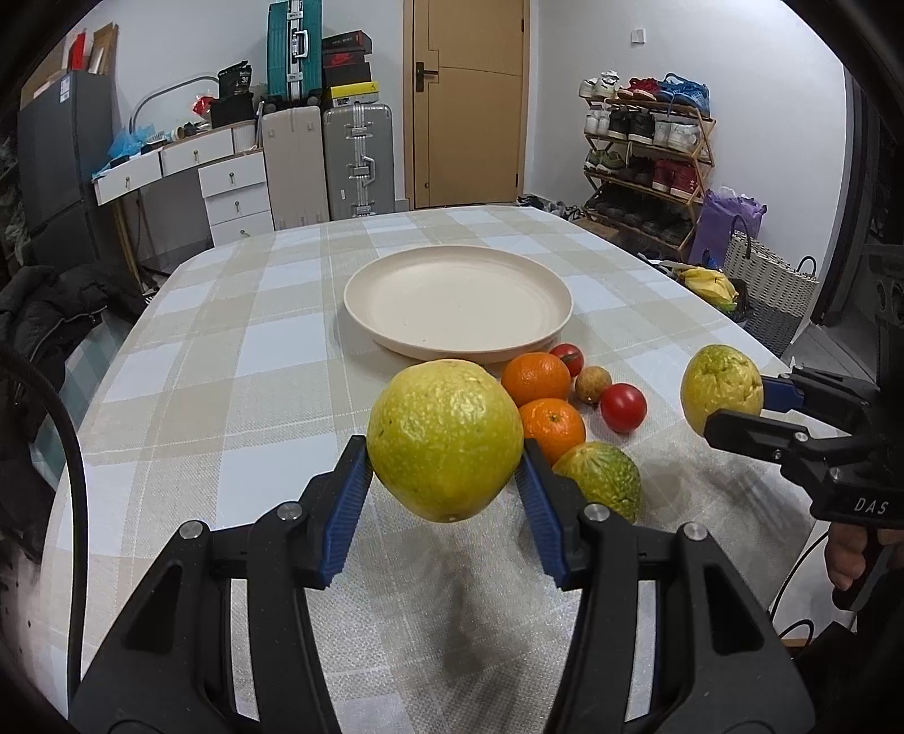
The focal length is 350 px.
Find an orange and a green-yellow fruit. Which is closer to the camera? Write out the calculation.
Orange: pixel (551, 422), depth ~ 17.7 cm
Green-yellow fruit: pixel (444, 429), depth ~ 10.0 cm
Compare the depths: 10.0 < 17.7
Closer to the camera: green-yellow fruit
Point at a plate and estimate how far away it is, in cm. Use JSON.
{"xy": [466, 301], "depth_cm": 35.4}
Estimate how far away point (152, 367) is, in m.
0.26
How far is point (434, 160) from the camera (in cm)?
228.2
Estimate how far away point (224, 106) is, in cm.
118.2
